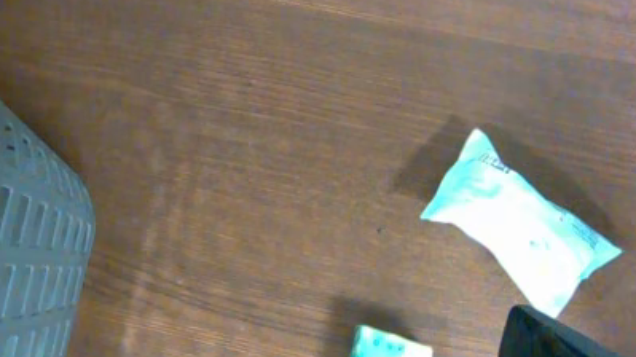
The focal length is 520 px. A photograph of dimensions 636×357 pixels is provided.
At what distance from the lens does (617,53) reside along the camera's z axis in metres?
0.456

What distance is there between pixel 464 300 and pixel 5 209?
1.053 feet

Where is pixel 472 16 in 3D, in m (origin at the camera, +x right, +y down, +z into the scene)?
(0.131, -0.140, 0.459)

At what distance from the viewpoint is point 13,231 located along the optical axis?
0.241m

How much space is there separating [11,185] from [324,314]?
0.247 meters

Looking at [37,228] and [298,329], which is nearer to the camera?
[37,228]

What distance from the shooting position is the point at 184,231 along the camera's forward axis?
0.409 m

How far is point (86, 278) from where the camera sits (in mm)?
397

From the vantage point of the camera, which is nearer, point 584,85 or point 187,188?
point 187,188

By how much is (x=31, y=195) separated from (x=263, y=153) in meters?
0.202

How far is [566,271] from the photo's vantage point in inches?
15.04

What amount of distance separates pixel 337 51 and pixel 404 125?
0.085 meters

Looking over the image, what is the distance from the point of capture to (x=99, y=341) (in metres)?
0.387

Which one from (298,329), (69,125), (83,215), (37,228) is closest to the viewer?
(37,228)

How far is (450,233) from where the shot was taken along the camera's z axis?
418 millimetres

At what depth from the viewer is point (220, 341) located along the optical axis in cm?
39.2

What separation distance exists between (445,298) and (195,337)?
191 mm

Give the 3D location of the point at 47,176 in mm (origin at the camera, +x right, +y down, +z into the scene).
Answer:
(-156, -1, 281)

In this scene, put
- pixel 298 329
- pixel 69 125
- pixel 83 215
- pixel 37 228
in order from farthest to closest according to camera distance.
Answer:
1. pixel 69 125
2. pixel 298 329
3. pixel 83 215
4. pixel 37 228

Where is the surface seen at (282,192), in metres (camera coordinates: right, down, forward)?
(-0.030, 0.011, 0.419)

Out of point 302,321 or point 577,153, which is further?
point 577,153

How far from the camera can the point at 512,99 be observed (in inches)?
17.48

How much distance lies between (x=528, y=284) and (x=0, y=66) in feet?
1.547
